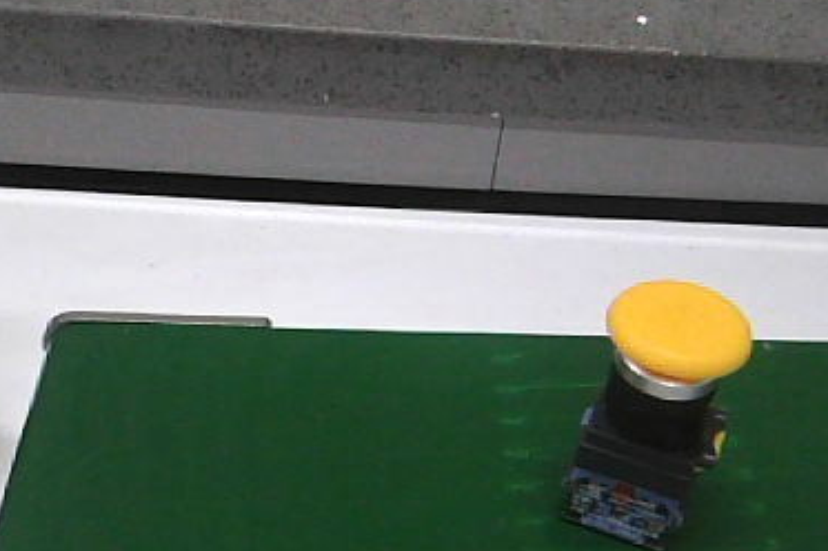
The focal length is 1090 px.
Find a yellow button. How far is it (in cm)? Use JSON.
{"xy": [678, 329], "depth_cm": 29.3}
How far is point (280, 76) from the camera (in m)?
0.53
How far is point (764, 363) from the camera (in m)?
0.40
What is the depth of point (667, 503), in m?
0.32
